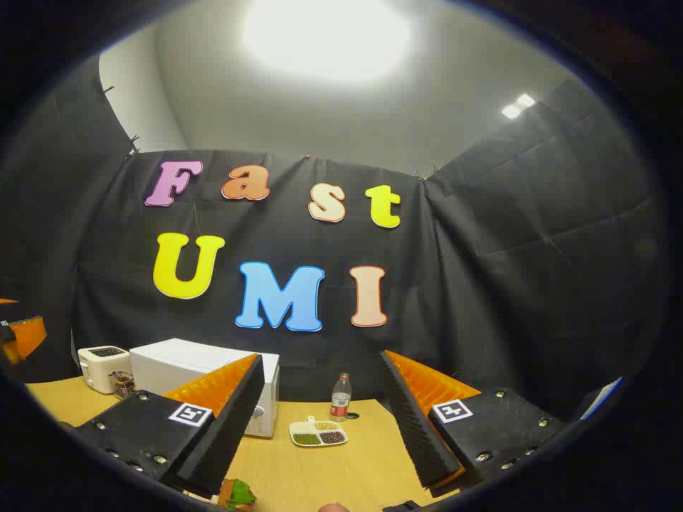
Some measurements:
What depth would a depth sensor at the camera report for the spot at pixel (322, 229), in centimeters? Round it. Format: JSON
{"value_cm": 103}
the spot at pixel (309, 401) vs the spot at pixel (286, 185), which is further away
Format: JSON
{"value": "spot at pixel (286, 185)"}
whats closer to the camera the spot at pixel (499, 288) or the spot at pixel (294, 369)
Format: JSON
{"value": "spot at pixel (499, 288)"}
Kindly provide the distance between the spot at pixel (322, 229) and the spot at pixel (499, 288). Use centimeters. Round it. Format: JSON
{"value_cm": 80}
How much is the distance from the spot at pixel (286, 185) to the spot at pixel (294, 369), in centimeters? Round it. Format: JSON
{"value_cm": 95}
Estimate the real-world distance between the spot at pixel (390, 338) and the spot at pixel (309, 401). Use centimeters. Round it. Format: JSON
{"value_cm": 48}
